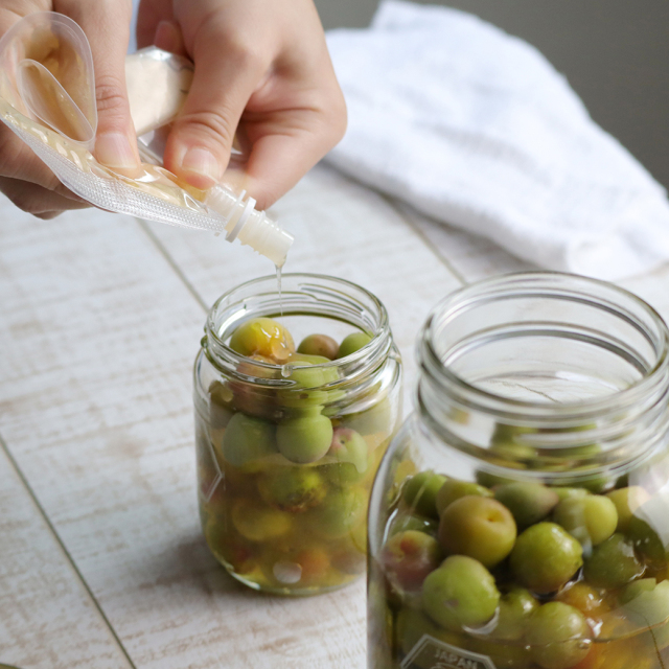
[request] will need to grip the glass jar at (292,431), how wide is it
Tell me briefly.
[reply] Roughly 0.077 m.
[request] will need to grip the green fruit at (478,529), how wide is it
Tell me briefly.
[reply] Roughly 0.024 m.
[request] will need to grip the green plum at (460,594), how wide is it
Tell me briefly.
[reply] Roughly 0.025 m.
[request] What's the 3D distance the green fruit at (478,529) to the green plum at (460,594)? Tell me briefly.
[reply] approx 0.021 m
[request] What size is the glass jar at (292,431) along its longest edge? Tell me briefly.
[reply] 0.128 m, roughly.
